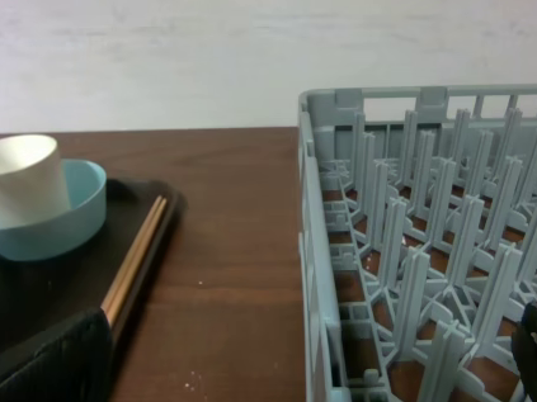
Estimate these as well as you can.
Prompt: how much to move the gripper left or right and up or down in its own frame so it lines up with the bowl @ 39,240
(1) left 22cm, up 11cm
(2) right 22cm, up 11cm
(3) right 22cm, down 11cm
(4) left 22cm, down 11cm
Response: (4)

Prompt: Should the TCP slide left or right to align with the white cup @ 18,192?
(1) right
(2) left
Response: (2)

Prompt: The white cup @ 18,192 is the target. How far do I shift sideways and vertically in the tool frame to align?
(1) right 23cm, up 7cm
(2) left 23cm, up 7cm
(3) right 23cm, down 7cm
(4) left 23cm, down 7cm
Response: (4)

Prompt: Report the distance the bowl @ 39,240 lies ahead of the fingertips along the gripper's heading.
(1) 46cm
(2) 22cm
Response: (2)

